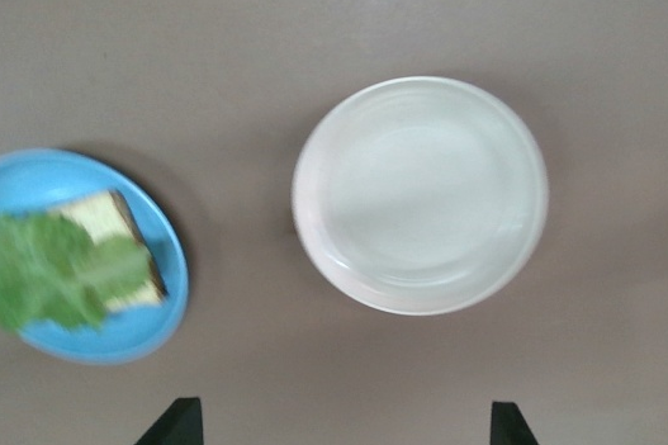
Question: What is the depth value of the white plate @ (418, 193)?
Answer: ~40.9 centimetres

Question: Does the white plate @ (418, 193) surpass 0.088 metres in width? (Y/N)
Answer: Y

